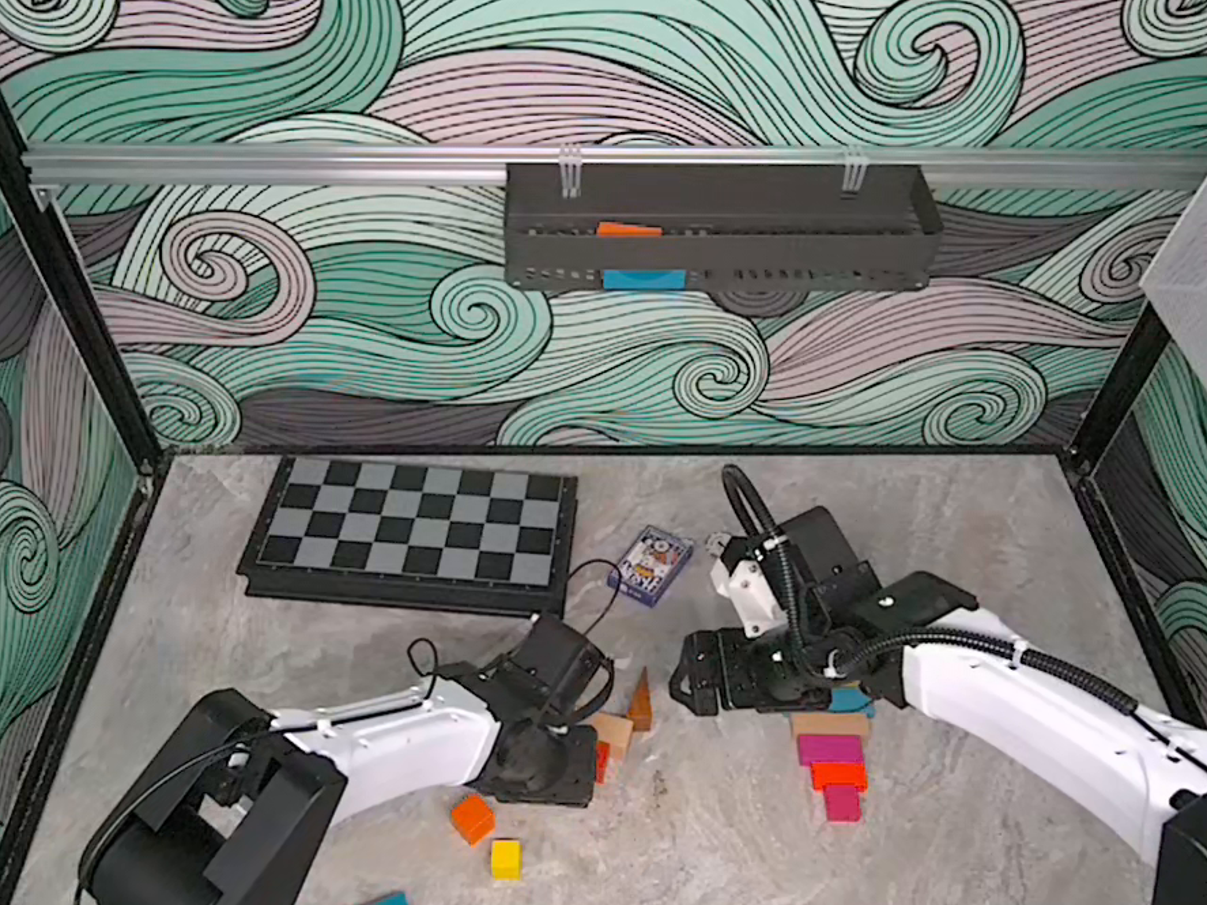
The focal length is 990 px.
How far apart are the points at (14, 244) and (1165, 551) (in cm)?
128.6
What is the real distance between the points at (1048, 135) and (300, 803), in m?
0.927
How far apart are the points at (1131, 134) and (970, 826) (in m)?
0.688
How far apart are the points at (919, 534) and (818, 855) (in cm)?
42.1
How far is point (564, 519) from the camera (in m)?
1.122
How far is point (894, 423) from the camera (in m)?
1.249
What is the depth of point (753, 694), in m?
0.779
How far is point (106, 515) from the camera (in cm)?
119.8
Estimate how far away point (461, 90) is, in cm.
94.0
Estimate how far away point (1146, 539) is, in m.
1.157
